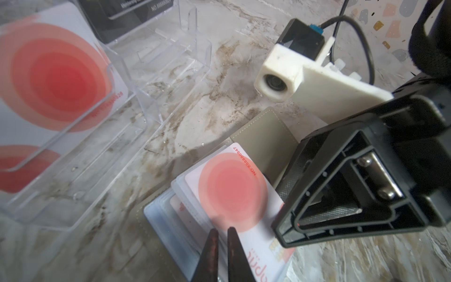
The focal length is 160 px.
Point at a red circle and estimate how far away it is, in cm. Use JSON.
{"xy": [232, 184], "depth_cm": 11.2}
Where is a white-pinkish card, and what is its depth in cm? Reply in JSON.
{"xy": [240, 201], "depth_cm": 11.0}
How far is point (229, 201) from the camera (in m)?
0.107
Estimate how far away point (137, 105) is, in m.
0.156
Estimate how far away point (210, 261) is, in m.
0.070
